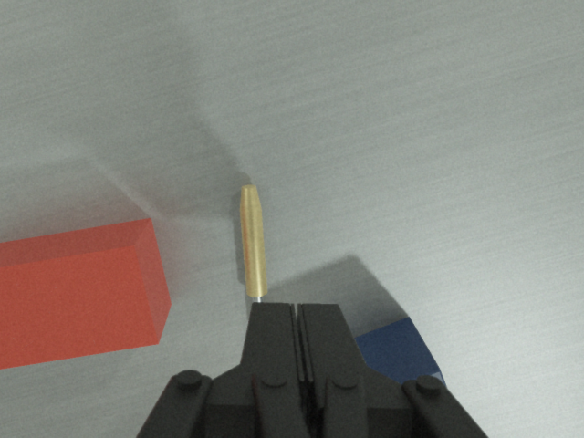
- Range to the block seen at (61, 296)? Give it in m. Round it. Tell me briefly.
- 0.15 meters, roughly.
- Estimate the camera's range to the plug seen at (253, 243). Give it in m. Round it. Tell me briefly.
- The camera is 0.17 meters from the plug seen at (253, 243).
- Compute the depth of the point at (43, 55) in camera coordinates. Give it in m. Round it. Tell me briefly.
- Roughly 0.15 meters from the viewpoint.
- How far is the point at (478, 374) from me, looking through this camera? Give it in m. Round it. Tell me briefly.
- Maybe 0.19 meters.
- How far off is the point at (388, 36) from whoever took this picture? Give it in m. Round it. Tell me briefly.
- It's 0.16 meters away.
